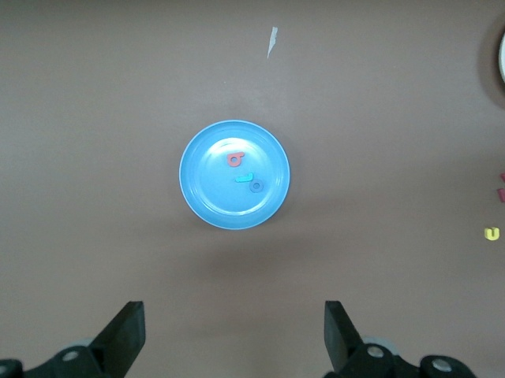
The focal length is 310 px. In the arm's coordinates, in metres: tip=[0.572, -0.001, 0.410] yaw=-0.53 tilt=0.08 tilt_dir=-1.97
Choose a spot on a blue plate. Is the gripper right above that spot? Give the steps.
Blue plate: at (233, 169)
Where the gripper would land: (247, 189)
Gap right in the picture ≈ -0.023 m
Gap up in the picture ≈ 0.037 m
Picture right, in the arm's axes = (cos(yaw), sin(yaw)) = (cos(-0.53), sin(-0.53)) = (0.863, -0.506)
Picture up, in the arm's axes = (-sin(yaw), cos(yaw)) = (0.506, 0.863)
Move = gap right × picture right + gap up × picture up = -0.023 × (0.863, -0.506) + 0.037 × (0.506, 0.863) = (-0.001, 0.044) m
Target = tip + move = (0.572, -0.001) + (-0.001, 0.044) = (0.571, 0.043) m
Distance to move = √((-0.001)² + 0.044²) = 0.044 m
Lined up (within 0.02 m)? 0.044 ≥ 0.02, so no
